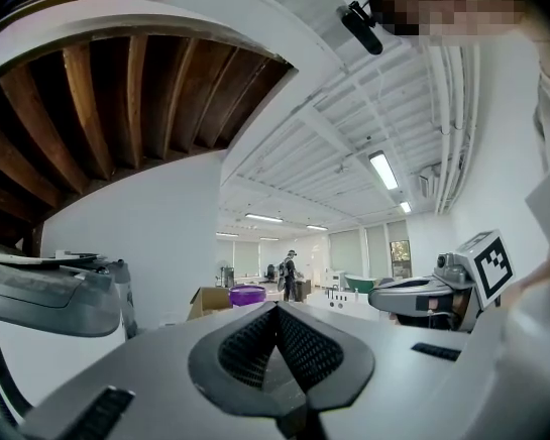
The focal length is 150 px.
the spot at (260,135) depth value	145.8cm
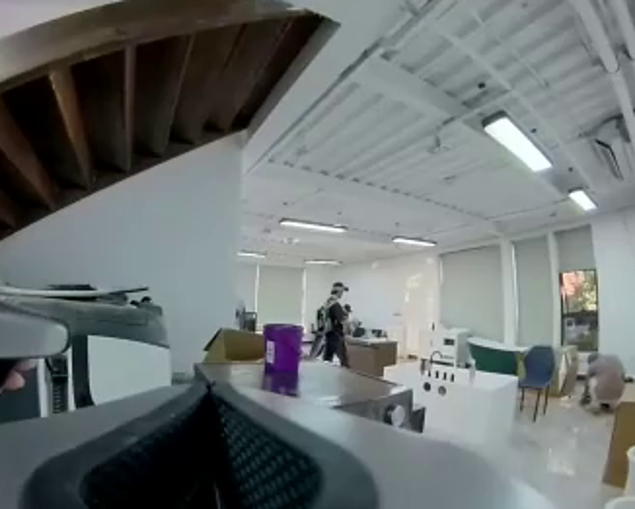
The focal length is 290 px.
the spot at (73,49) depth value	55.1cm
